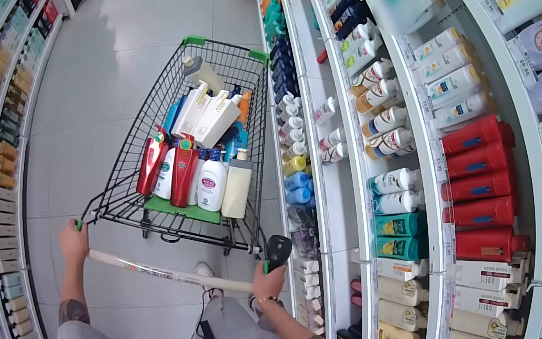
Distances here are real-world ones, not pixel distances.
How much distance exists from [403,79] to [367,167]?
0.331 metres

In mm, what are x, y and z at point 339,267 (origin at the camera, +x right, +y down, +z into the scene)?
(316, 440, 1065)

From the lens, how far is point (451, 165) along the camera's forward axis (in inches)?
19.58

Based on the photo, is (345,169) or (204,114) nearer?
(204,114)

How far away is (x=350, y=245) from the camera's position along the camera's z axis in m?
1.112

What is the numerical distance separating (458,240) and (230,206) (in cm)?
70.8

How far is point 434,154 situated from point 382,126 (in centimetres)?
26.3

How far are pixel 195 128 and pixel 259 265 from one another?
56.9cm

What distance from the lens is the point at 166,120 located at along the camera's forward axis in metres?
0.999

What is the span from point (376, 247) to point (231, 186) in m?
0.539

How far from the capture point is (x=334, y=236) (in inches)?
42.84

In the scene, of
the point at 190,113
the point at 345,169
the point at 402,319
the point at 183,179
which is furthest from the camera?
the point at 345,169

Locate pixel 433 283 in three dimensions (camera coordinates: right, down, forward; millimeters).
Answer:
(413, 275, 491)

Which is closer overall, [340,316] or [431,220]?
[431,220]

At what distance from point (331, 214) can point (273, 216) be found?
486mm

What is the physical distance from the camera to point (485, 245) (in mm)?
389

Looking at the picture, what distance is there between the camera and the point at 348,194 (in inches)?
46.72

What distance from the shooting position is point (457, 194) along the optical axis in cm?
47.3

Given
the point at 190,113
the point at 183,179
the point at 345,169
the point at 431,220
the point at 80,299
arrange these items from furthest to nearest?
the point at 345,169 → the point at 190,113 → the point at 183,179 → the point at 431,220 → the point at 80,299

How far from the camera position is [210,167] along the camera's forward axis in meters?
0.846

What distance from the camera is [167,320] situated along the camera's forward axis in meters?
1.377

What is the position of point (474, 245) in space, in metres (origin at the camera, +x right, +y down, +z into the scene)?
(0.461, 0.156, 0.413)

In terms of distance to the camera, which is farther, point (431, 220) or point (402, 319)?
point (402, 319)
